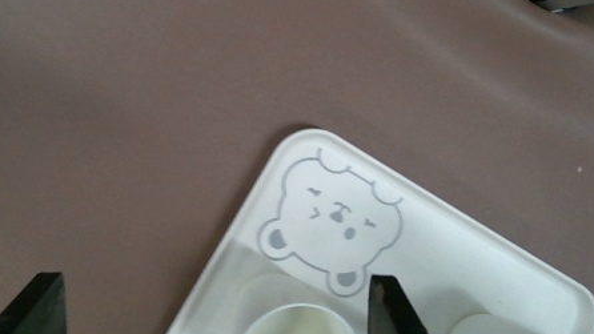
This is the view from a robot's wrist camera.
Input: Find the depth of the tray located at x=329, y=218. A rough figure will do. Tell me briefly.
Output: About 39 cm.
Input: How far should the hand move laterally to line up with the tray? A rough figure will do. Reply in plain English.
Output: 7 cm to the right to line up with the tray.
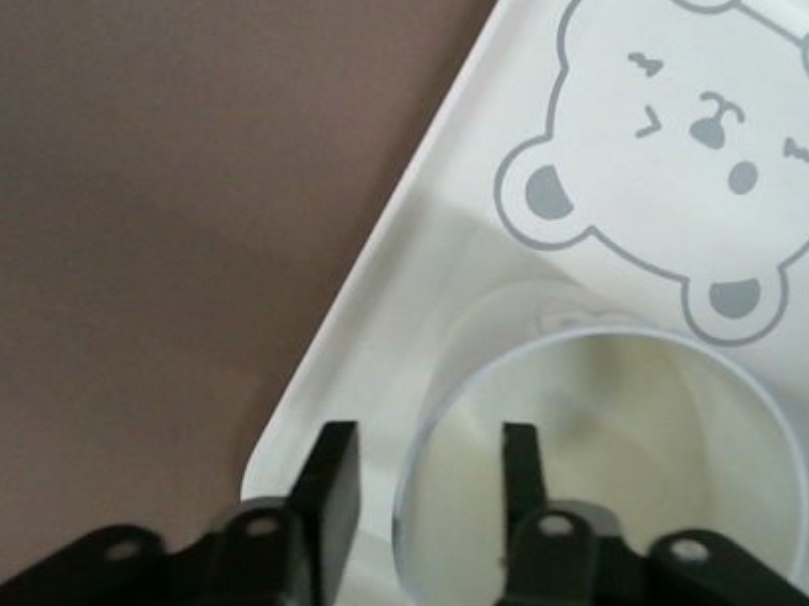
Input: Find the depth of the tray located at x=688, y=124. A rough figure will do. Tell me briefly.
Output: About 22 cm.
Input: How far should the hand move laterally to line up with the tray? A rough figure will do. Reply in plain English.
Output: 7 cm to the right to line up with the tray.
